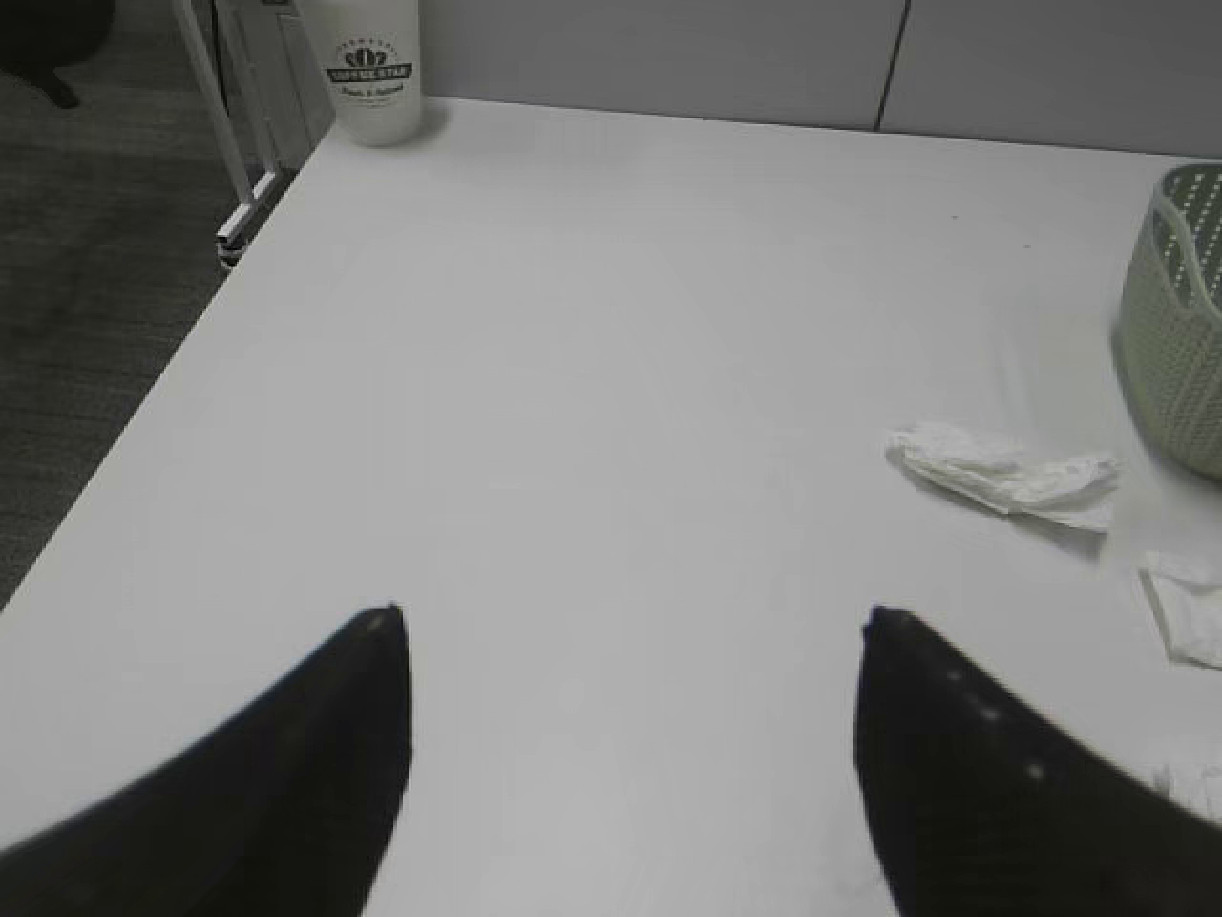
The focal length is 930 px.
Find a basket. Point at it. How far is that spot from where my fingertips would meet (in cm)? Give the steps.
Where the fingertips would meet: pixel (633, 685), depth: about 12.0 cm
Basket: pixel (1169, 335), depth: about 44.6 cm
Forward = object depth - fingertip depth = 44.6 - 12.0 = 32.6 cm
Right of the fingertips: about 25.8 cm
Down from the fingertips: about -7.8 cm
Straight-line distance = sqrt(forward^2 + right^2 + down^2) = sqrt(32.6^2 + 25.8^2 + (-7.8)^2) = 42.3 cm
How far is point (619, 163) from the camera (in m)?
0.640
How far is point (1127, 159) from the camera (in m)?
0.661
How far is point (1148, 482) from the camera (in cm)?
46.3
